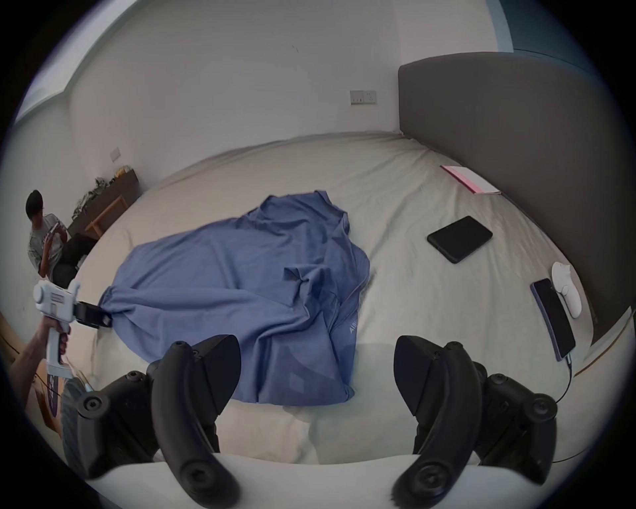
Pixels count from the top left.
How big is the depth gap between the spot at pixel 285,208 and the spot at pixel 442,281?
[A] 42.3 cm [B] 12.6 cm [C] 77.3 cm [D] 23.1 cm
Answer: [B]
How distant is the spot at pixel 442,281 from the spot at pixel 366,187?
[A] 31.4 cm [B] 19.4 cm
Answer: [A]
Could you check which is nearer to the camera, the spot at pixel 210,132 or the spot at pixel 366,187?
[A] the spot at pixel 366,187 [B] the spot at pixel 210,132
Answer: [A]
